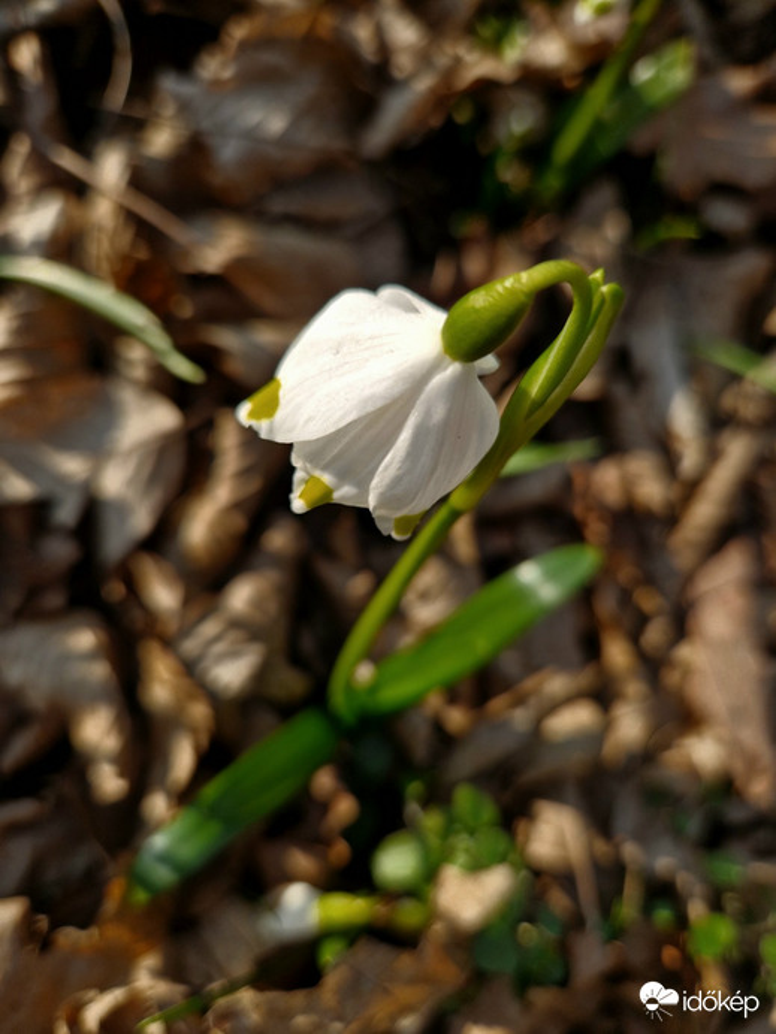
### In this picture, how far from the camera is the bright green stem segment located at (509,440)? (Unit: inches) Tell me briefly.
The camera is 6.9 inches from the bright green stem segment located at (509,440).

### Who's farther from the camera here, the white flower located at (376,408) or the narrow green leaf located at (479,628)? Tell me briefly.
That's the narrow green leaf.

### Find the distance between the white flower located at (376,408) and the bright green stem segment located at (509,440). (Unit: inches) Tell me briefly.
roughly 0.8 inches

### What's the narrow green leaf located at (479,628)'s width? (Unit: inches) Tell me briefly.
0.4 inches wide.

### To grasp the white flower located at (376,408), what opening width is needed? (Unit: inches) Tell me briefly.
1.0 inches

